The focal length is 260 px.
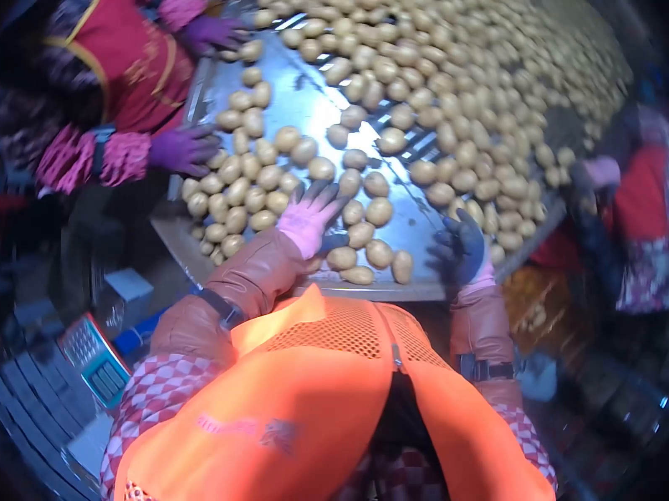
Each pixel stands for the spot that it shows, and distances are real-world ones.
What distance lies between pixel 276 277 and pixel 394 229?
0.936 ft

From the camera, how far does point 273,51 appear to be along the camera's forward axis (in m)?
0.476

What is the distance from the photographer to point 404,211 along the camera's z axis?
0.539m

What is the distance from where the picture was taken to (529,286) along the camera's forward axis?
0.804 meters

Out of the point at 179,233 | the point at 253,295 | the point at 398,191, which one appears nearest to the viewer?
the point at 253,295

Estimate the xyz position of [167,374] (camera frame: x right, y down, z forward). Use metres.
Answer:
(-0.162, 0.123, 0.191)

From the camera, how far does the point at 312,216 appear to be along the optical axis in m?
0.475

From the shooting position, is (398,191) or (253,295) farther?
(398,191)

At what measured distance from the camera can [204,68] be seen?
448 mm

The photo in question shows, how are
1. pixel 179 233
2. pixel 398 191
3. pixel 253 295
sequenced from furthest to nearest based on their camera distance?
pixel 179 233 > pixel 398 191 > pixel 253 295

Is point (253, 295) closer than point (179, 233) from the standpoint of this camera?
Yes

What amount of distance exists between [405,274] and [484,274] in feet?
0.598

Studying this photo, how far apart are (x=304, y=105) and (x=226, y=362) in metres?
0.518

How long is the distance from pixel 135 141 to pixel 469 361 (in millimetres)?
712

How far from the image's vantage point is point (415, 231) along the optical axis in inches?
21.57

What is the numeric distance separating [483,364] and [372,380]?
0.248 meters

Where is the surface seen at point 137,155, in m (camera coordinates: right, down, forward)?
(-0.391, -0.185, 0.373)

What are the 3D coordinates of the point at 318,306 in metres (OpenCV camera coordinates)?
(-0.020, 0.074, 0.333)

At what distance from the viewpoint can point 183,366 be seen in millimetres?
212

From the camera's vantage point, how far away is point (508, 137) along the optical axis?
0.456m

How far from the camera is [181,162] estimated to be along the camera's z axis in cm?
44.7

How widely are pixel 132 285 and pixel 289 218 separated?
1.399 metres
